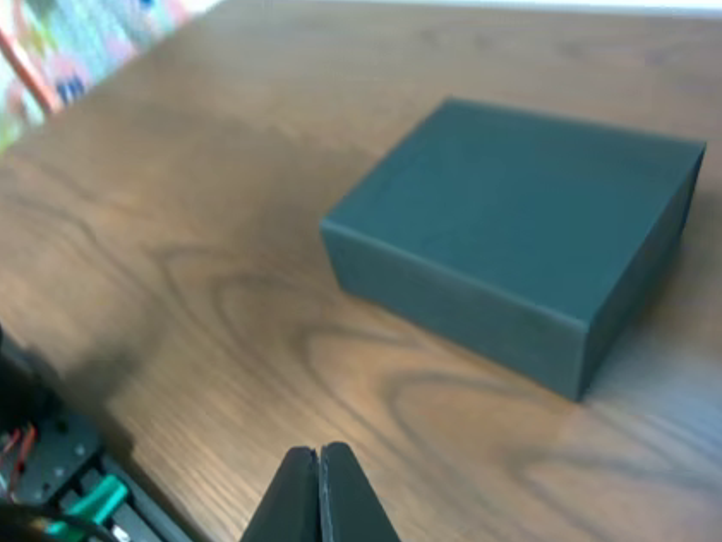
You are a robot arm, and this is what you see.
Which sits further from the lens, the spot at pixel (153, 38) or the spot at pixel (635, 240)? The spot at pixel (153, 38)
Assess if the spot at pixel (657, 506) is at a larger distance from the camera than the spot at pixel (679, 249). No
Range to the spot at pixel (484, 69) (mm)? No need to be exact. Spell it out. Six hundred eighty millimetres
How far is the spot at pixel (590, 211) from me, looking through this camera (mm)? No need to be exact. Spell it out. Three hundred sixty-nine millimetres
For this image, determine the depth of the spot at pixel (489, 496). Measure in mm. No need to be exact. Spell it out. Three hundred forty-seven millimetres
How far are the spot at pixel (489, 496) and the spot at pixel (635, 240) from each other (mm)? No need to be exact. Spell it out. One hundred seventy-seven millimetres
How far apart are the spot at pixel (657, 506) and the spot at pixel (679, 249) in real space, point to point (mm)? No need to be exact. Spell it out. Two hundred three millimetres
